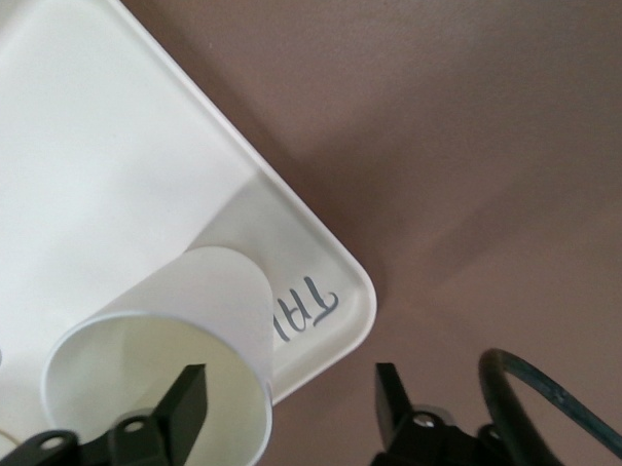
Prompt: please estimate depth for the spot at pixel (304, 401)
[centimetres]
Response: ~23.6 centimeters

Prompt: please estimate depth for the spot at pixel (295, 53)
[centimetres]
Response: ~17.4 centimeters

Prompt: please estimate depth for the spot at pixel (129, 354)
[centimetres]
Response: ~17.0 centimeters

Prompt: please estimate depth for the spot at pixel (368, 173)
[centimetres]
Response: ~19.0 centimeters

Prompt: please estimate depth for the spot at pixel (481, 323)
[centimetres]
Response: ~21.5 centimeters

Prompt: please estimate depth for the spot at pixel (79, 428)
[centimetres]
Response: ~13.8 centimeters

